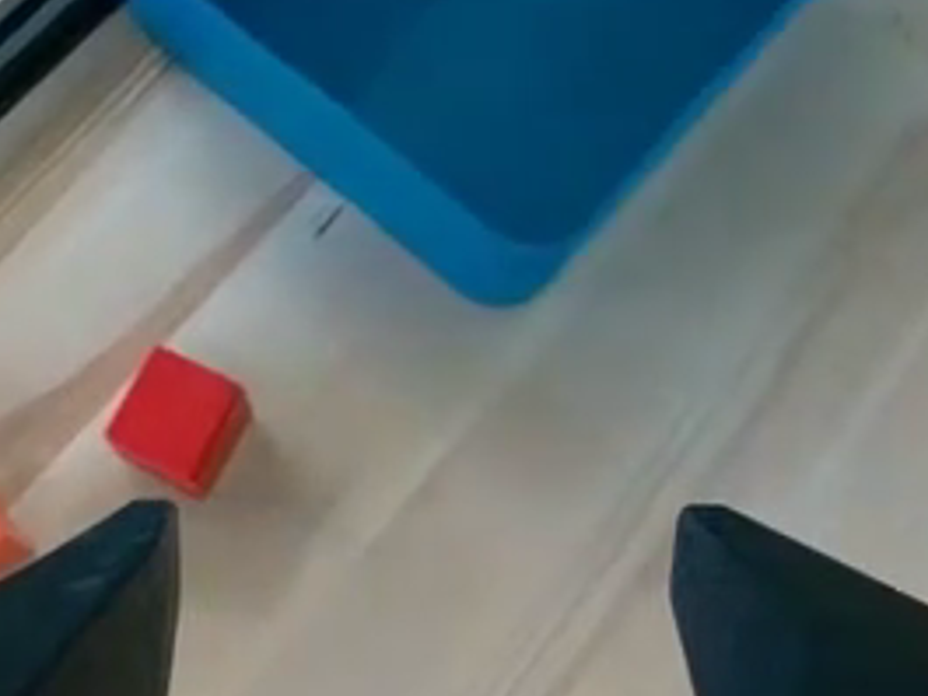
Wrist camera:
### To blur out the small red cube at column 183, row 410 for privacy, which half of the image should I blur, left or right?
Left.

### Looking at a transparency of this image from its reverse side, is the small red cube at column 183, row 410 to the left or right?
Right.

